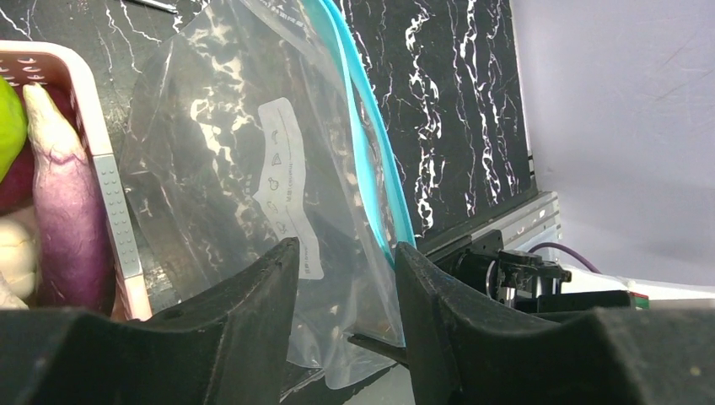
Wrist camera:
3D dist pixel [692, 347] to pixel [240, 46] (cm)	38.2
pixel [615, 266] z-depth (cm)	64.7
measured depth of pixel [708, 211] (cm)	52.4
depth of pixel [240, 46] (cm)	34.8
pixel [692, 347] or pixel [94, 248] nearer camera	pixel [692, 347]
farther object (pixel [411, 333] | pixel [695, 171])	pixel [695, 171]
